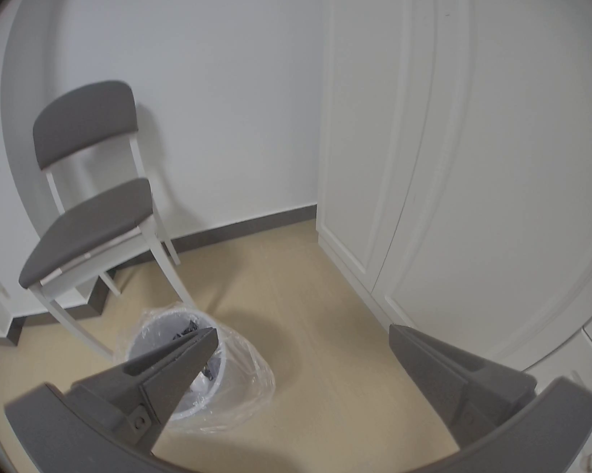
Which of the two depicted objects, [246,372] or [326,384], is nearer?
[246,372]

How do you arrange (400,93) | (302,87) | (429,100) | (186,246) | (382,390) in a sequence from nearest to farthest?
(429,100)
(400,93)
(382,390)
(302,87)
(186,246)

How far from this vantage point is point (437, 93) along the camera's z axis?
21.5 centimetres

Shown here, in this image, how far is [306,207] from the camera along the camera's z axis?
105.2 centimetres

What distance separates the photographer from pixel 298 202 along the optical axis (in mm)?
1008

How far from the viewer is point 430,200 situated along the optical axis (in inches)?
11.82

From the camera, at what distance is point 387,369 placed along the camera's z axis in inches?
17.60

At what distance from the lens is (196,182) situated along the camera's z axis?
0.736 metres

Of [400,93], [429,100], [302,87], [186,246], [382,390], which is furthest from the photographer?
[186,246]

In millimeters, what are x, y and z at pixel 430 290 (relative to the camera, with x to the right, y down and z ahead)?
(292, 117, 343)

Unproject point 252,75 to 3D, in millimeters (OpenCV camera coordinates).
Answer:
(-169, -620, 572)

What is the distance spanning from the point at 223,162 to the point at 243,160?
0.086 m

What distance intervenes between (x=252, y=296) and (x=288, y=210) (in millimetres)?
515

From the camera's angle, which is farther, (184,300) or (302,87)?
(302,87)

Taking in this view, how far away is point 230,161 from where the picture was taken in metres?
0.745

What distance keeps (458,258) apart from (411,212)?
5.28 inches

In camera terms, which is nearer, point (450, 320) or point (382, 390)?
point (450, 320)

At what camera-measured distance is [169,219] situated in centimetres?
76.4

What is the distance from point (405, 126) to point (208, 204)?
81.0cm

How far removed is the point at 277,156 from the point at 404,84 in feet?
2.061

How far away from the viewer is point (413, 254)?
372 millimetres

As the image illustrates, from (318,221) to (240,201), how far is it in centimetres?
38.2

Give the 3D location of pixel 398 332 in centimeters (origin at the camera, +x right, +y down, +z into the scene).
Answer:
(5.1, 4.8, 7.9)
